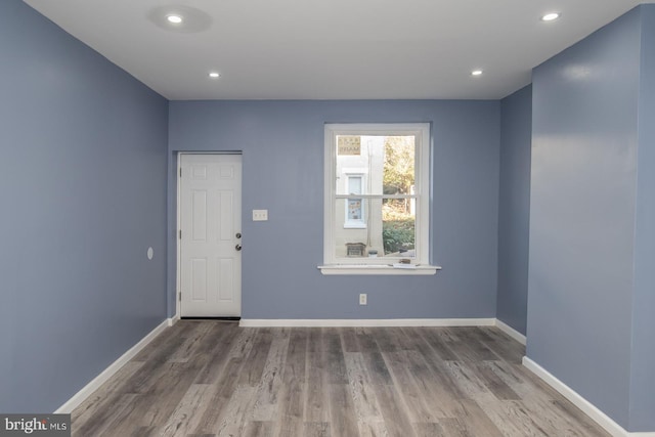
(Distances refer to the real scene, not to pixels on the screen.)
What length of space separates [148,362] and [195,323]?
1.07 meters

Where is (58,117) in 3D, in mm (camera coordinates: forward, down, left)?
(2451, -653, 1732)

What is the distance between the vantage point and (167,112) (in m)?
4.29

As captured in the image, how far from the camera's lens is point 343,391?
284 cm

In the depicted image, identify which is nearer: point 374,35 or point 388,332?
point 374,35

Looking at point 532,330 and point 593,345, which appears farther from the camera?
point 532,330

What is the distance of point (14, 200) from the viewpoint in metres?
2.08

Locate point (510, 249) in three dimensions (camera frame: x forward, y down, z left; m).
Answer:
(4.08, 0.33, -1.96)

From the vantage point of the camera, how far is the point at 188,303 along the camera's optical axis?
4.54 m

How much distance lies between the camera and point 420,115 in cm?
432

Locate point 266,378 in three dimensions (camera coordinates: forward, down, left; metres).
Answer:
(3.05, 1.28, 0.49)

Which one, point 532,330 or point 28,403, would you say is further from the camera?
point 532,330

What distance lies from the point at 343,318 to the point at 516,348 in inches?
70.3

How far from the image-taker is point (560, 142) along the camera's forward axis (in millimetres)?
2850

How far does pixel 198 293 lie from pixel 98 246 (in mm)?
1762

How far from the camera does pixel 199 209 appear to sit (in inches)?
177

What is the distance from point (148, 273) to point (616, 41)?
13.8 ft

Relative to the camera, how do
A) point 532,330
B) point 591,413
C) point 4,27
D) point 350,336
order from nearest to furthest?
point 4,27, point 591,413, point 532,330, point 350,336

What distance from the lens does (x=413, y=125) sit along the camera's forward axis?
4.39 meters

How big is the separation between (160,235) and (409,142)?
9.90 feet

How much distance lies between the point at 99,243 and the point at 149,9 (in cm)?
173

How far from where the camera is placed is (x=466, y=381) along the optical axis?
3.02 metres

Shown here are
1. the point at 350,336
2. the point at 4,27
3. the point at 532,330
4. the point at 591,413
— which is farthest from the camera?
the point at 350,336
